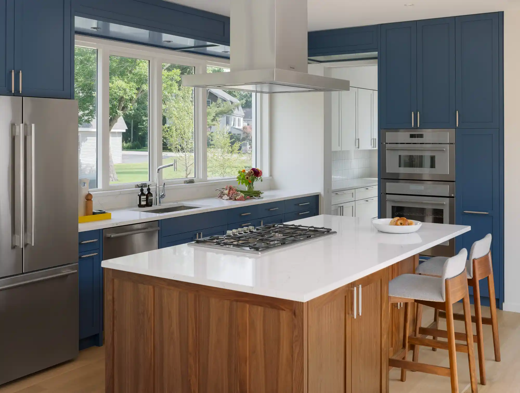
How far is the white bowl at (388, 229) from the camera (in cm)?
379.5
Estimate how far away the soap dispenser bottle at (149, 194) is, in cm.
509.8
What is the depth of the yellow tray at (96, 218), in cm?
422.3
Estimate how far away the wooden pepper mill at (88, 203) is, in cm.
434.4
